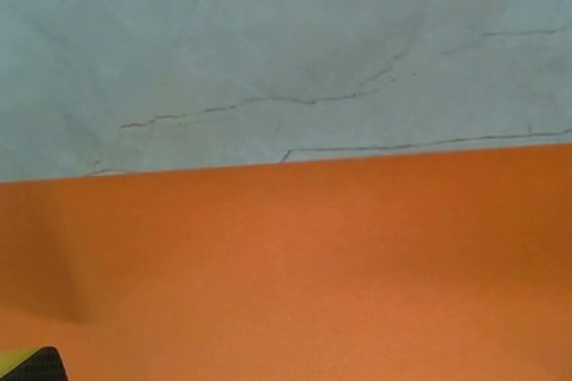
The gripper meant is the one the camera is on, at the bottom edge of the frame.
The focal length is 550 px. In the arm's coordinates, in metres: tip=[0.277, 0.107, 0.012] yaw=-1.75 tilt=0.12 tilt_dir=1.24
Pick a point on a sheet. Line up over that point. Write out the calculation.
Sheet: pixel (328, 293)
Going straight down, the gripper lands at: (333, 353)
Gap right in the image ≈ -0.001 m
Gap up in the image ≈ 0.014 m
Image right, in the arm's axes = (cos(yaw), sin(yaw)) = (cos(-1.75), sin(-1.75)) = (-0.178, -0.984)
Image up, in the arm's axes = (-sin(yaw), cos(yaw)) = (0.984, -0.178)
Move = gap right · image right + gap up · image up = -0.001 · (-0.178, -0.984) + 0.014 · (0.984, -0.178) = (0.014, -0.002) m
New position = tip + move = (0.277, 0.107) + (0.014, -0.002) = (0.291, 0.105) m
Distance to move = √(0.014² + (-0.002)²) = 0.014 m
Lined up before the move (within 0.02 m)? 0.014 < 0.02, so yes
